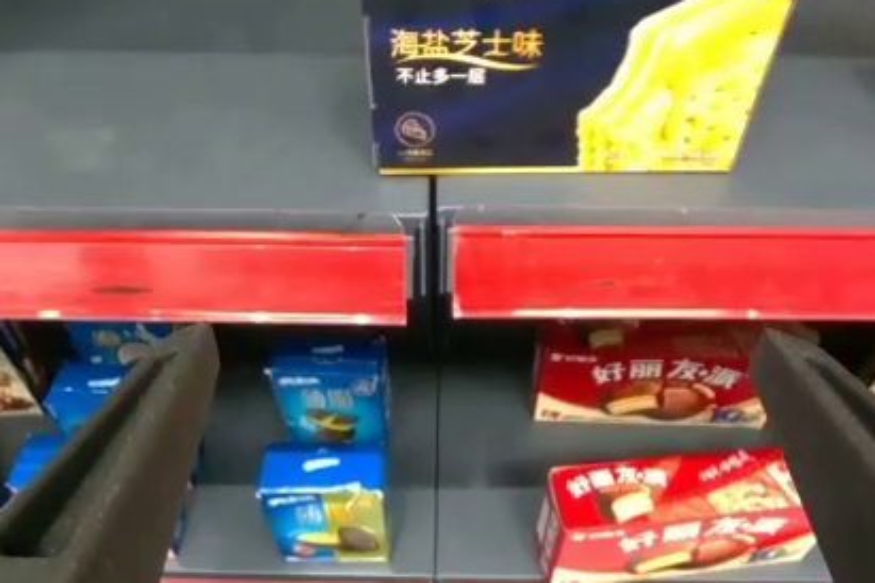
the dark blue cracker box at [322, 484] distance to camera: 21.0 inches
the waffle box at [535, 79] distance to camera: 10.7 inches
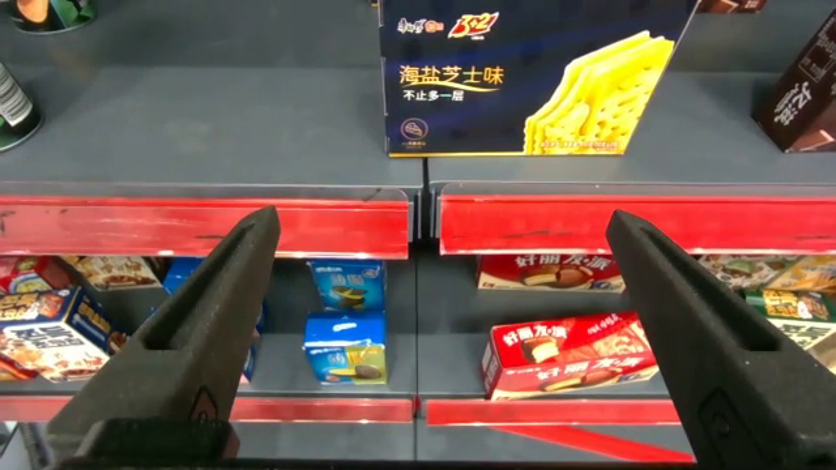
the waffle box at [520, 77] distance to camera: 9.3 inches
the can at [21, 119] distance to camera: 11.7 inches
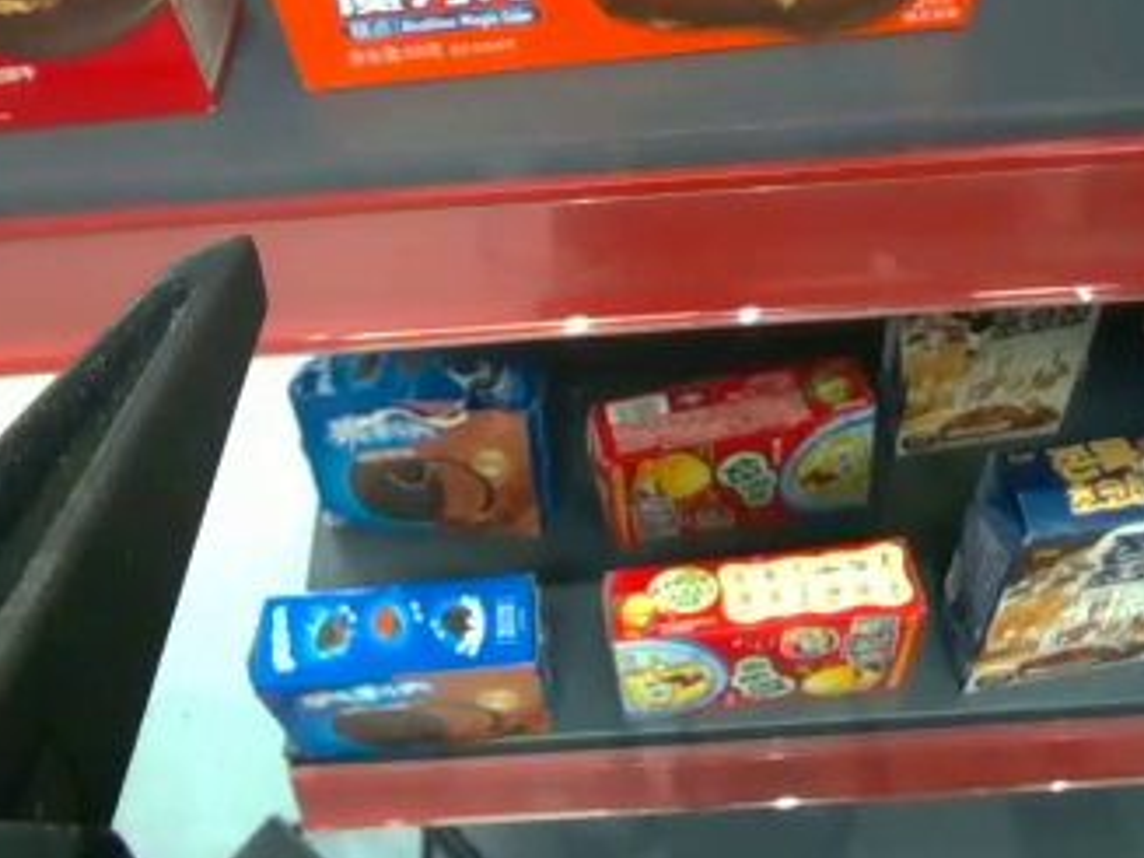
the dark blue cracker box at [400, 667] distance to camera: 19.7 inches
